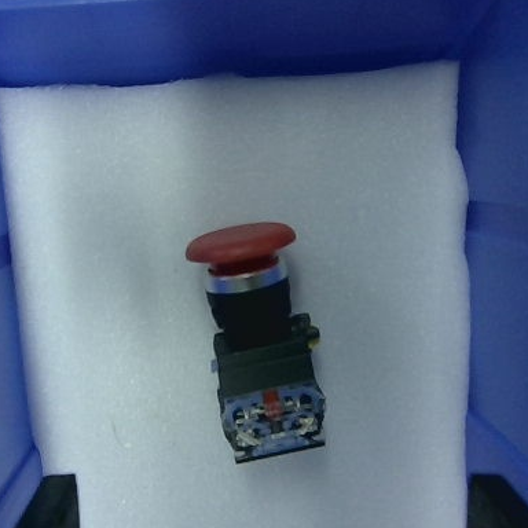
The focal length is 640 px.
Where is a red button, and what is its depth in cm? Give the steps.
Pixel: (235, 249)
Edge pixels: (186, 257), (291, 242)
Span in pixels = √((291 − 186)² + (257 − 242)²) = 106 px
Physical span ≈ 3.6 cm
Depth = focal length × physical span / span in pixels = 640 × 3.6 / 106 = 21.7 cm
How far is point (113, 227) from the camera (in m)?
0.24
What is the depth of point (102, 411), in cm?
24.6
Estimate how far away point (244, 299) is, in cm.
21.6
